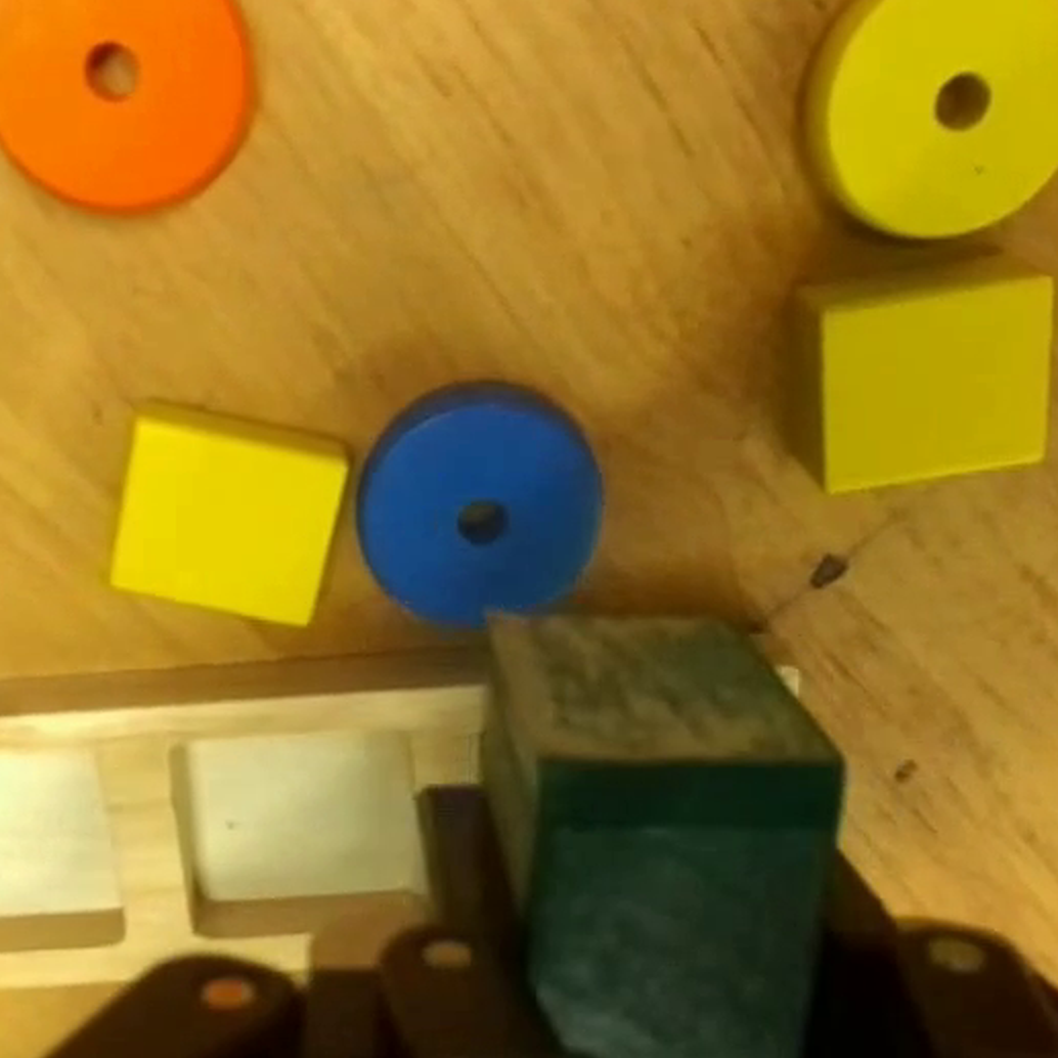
The narrow slotted wooden tray appears at a camera distance of 251 millimeters.
The physical width of the yellow block at <232, 516> comes out to 32 millimeters.
Looking through the camera, the blue disc at <479, 504> is about 234 millimeters away.
From the camera's viewpoint, the farther of the green block at <680, 944> and the yellow disc at <952, 95> is the yellow disc.
